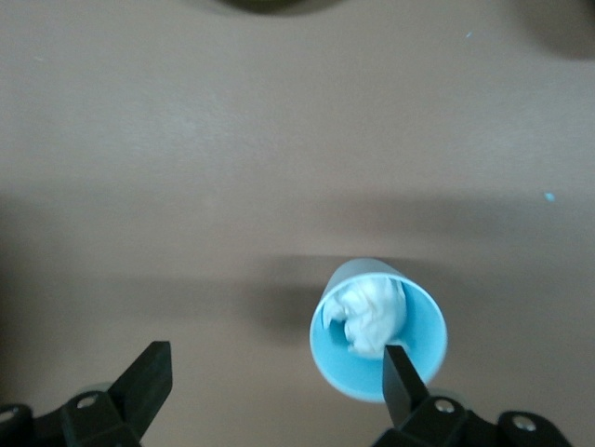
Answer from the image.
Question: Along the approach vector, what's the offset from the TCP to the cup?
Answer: 5.9 centimeters or so.

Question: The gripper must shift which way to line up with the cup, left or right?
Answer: right

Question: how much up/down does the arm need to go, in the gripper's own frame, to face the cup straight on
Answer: Nudge it 3.6 centimeters down.

